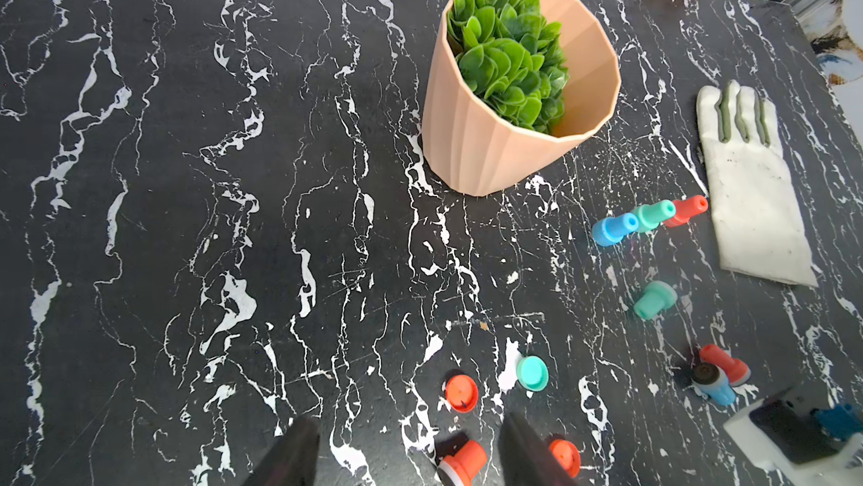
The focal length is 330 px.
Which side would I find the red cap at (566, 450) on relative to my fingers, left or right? right
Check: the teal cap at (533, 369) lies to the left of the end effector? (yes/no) no
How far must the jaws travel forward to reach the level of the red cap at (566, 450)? around 112mm
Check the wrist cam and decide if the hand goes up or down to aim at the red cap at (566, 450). down
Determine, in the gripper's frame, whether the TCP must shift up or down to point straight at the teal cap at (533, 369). down
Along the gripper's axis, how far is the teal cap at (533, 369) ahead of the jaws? around 147mm
